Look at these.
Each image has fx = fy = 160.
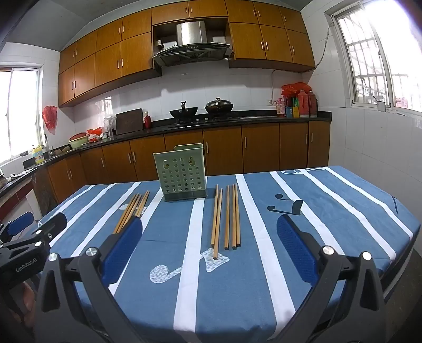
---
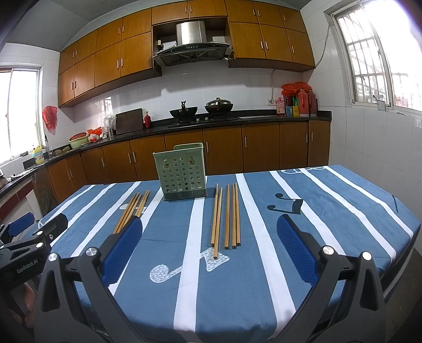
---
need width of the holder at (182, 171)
Around 13.0 cm, I'd say.
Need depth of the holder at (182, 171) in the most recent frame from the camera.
Approximately 43.0 cm.
